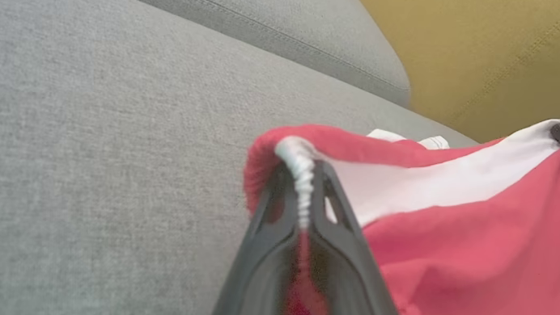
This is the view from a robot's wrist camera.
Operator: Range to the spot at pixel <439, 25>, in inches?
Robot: About 28.0 inches
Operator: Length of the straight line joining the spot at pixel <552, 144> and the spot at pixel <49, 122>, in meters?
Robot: About 0.316 meters
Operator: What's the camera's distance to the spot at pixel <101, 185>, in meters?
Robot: About 0.137 meters
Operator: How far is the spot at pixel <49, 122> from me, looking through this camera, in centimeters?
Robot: About 14.2 centimeters
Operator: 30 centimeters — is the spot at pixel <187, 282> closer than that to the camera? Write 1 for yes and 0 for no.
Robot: 1
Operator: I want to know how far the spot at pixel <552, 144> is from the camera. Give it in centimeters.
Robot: About 28.1 centimeters
